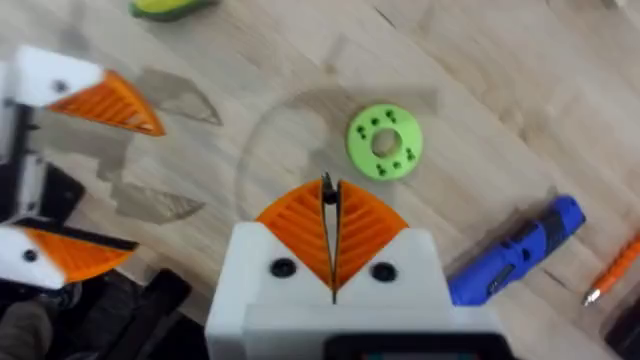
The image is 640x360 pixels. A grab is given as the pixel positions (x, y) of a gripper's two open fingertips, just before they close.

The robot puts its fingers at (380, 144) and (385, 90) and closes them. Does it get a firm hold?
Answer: Yes

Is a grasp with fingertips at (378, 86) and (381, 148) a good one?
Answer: Yes

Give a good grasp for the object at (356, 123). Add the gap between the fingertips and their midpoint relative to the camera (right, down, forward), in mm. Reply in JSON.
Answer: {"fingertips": [[360, 179], [382, 140]], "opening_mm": 55, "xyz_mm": [57, -18, 450]}

